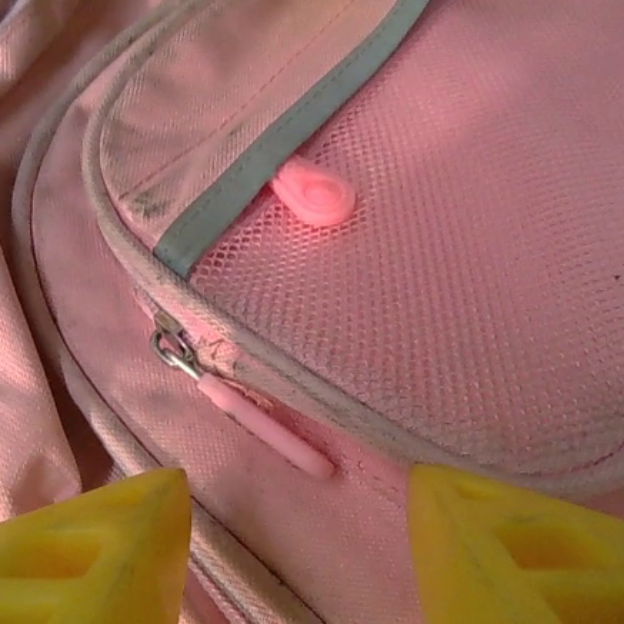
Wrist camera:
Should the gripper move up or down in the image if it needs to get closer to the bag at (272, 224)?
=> Up.
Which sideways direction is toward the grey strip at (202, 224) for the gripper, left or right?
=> Left.
